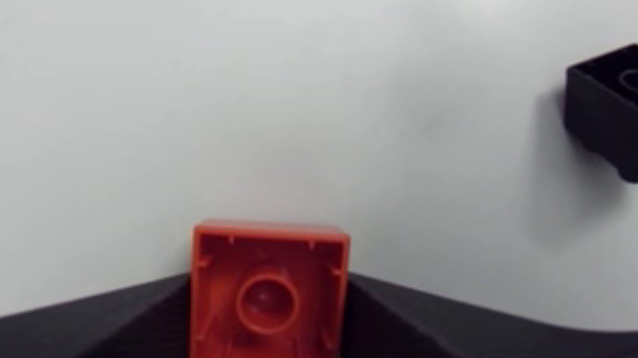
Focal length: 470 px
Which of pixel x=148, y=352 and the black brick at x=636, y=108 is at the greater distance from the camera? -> black brick at x=636, y=108
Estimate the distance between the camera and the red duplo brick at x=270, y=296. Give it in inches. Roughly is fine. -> 4
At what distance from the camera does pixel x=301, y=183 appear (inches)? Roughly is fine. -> 5
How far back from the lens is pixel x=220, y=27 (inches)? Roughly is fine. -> 4
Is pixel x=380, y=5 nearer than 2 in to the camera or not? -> no
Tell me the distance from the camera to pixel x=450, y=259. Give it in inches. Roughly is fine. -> 5
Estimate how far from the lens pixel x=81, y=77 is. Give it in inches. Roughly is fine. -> 4
